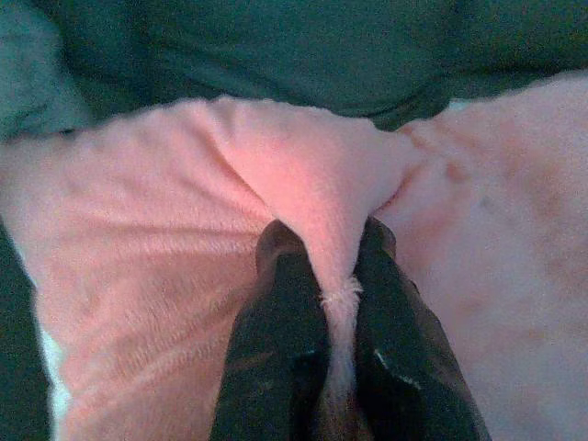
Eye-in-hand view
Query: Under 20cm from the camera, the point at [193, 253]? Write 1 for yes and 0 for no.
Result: 1
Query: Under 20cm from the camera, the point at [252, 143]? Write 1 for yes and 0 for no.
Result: 1
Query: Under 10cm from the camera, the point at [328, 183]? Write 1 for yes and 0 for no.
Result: 1
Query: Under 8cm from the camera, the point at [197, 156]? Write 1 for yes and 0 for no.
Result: 0
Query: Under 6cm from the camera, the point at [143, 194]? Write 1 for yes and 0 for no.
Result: 0
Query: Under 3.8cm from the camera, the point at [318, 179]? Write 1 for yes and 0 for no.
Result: 0
